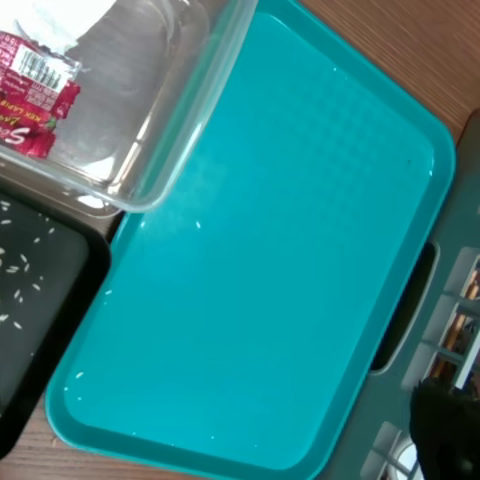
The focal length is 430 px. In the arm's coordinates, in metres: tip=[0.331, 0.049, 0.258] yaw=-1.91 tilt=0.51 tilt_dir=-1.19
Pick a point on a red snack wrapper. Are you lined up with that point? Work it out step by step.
Red snack wrapper: pixel (11, 86)
Where the gripper would land: (73, 242)
Gap right in the picture ≈ -0.039 m
Gap up in the picture ≈ 0.106 m
Picture right, in the arm's axes = (cos(yaw), sin(yaw)) = (cos(-1.91), sin(-1.91)) = (-0.333, -0.943)
Picture up, in the arm's axes = (-sin(yaw), cos(yaw)) = (0.943, -0.333)
Move = gap right × picture right + gap up × picture up = -0.039 × (-0.333, -0.943) + 0.106 × (0.943, -0.333) = (0.113, 0.001) m
New position = tip + move = (0.331, 0.049) + (0.113, 0.001) = (0.444, 0.050) m
Distance to move = √(0.113² + 0.001²) = 0.113 m
Lined up (within 0.02 m)? 0.113 ≥ 0.02, so no
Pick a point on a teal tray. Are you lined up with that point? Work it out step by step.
Teal tray: pixel (212, 371)
Where the gripper would land: (73, 242)
Gap right in the picture ≈ 0.120 m
Gap up in the picture ≈ -0.125 m
Picture right, in the arm's axes = (cos(yaw), sin(yaw)) = (cos(-1.91), sin(-1.91)) = (-0.333, -0.943)
Picture up, in the arm's axes = (-sin(yaw), cos(yaw)) = (0.943, -0.333)
Move = gap right × picture right + gap up × picture up = 0.120 × (-0.333, -0.943) + (-0.125) × (0.943, -0.333) = (-0.158, -0.072) m
New position = tip + move = (0.331, 0.049) + (-0.158, -0.072) = (0.173, -0.023) m
Distance to move = √((-0.158)² + (-0.072)²) = 0.174 m
Lined up (within 0.02 m)? 0.174 ≥ 0.02, so no
